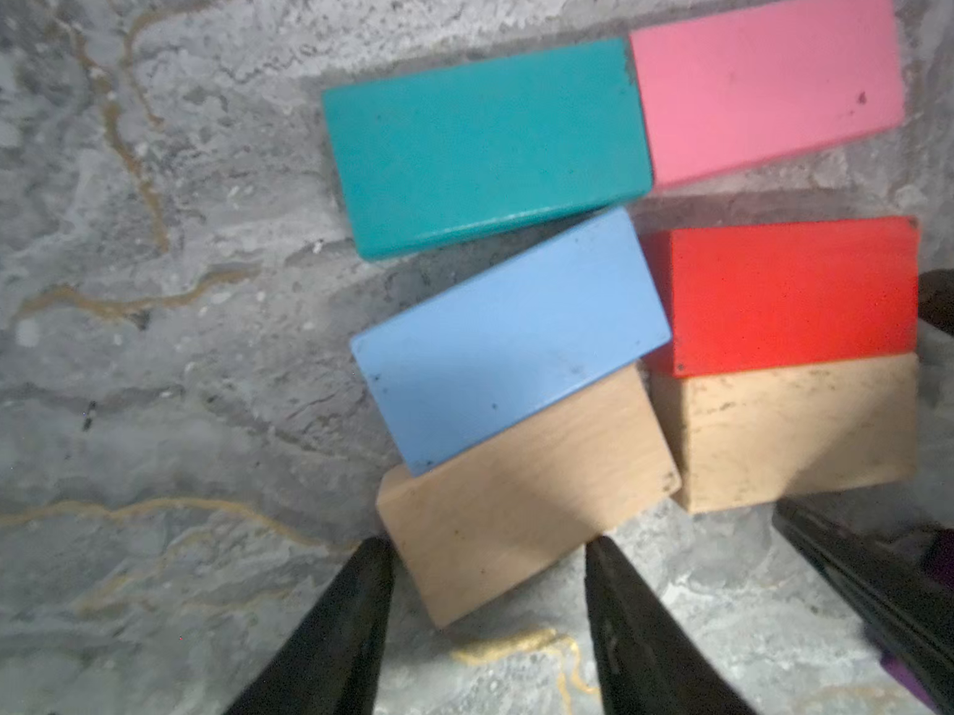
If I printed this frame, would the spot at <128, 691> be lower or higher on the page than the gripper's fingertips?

Lower

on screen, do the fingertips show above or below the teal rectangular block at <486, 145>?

Below

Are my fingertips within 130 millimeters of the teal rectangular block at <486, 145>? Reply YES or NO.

YES

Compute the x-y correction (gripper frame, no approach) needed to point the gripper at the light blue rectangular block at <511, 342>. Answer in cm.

Right 0.4 centimeters, up 4.9 centimeters

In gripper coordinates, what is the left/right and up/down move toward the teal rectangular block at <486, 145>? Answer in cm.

Left 0.1 centimeters, up 8.1 centimeters

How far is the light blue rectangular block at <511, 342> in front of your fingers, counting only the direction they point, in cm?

1.0 centimeters

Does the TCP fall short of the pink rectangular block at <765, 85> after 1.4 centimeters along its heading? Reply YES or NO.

YES

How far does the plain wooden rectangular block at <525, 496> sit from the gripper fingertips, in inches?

0.8 inches

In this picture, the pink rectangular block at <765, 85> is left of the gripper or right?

Right

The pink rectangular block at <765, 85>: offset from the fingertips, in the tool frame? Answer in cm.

Right 5.6 centimeters, up 9.1 centimeters, forward 3.4 centimeters

